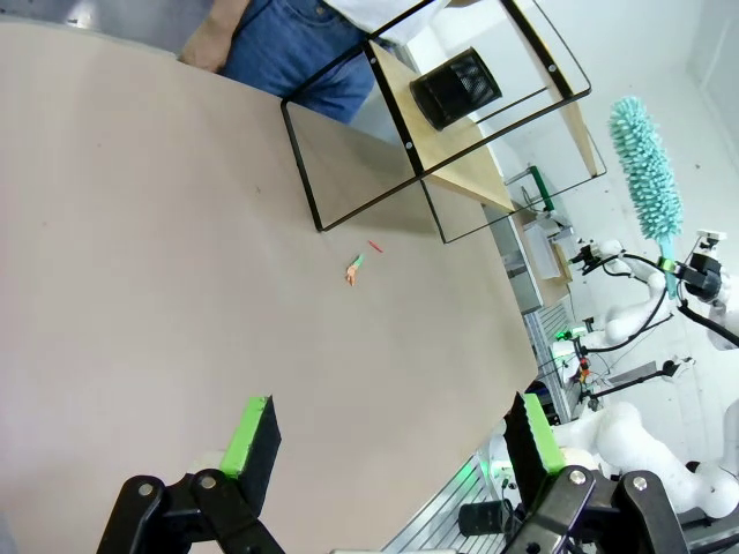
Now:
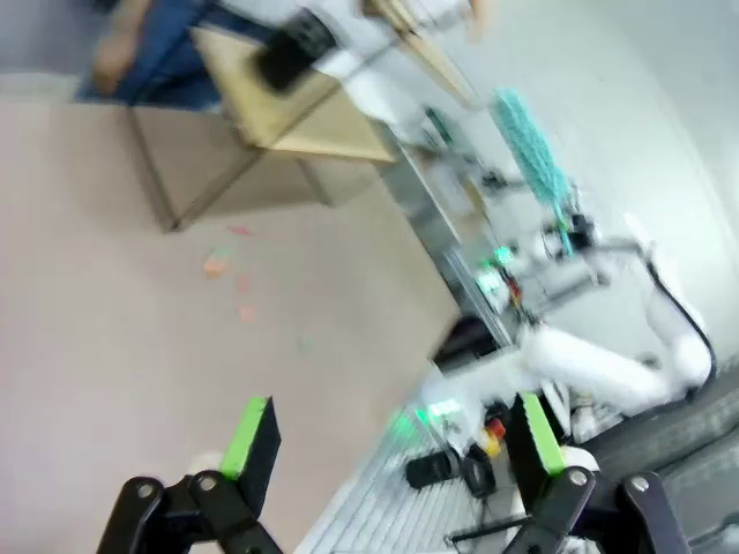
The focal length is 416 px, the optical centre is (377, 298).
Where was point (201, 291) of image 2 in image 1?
[331, 292]
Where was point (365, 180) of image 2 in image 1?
[475, 225]
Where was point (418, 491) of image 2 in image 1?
[466, 538]
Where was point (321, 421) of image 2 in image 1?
[414, 442]
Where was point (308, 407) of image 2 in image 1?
[405, 426]
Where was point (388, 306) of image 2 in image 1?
[481, 350]
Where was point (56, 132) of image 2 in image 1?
[217, 104]
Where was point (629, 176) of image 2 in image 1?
hidden
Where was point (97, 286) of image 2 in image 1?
[241, 260]
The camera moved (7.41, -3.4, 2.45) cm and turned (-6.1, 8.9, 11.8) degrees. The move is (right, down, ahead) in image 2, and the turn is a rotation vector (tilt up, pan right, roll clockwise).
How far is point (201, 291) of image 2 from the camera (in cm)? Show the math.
Same point in image 1: (331, 292)
Lens distortion: too large to triangulate
Depth: about 49.0 cm
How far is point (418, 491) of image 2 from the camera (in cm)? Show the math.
Same point in image 1: (466, 538)
Lens distortion: too large to triangulate
Depth: about 91.9 cm
